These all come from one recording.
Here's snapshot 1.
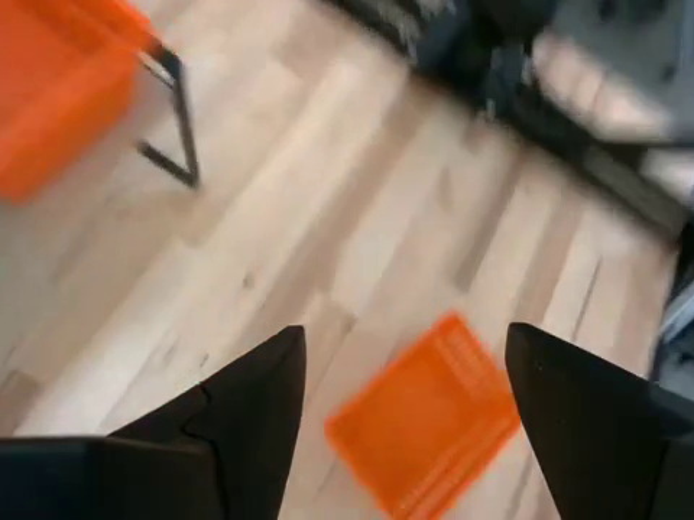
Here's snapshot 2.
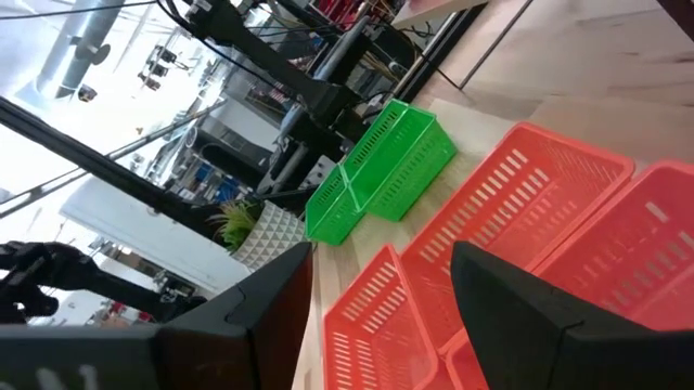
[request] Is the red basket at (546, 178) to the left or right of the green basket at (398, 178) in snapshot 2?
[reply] right
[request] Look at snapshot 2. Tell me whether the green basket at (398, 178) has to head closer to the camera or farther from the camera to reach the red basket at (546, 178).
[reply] closer
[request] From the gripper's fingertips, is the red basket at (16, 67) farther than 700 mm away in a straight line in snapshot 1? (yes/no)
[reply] no
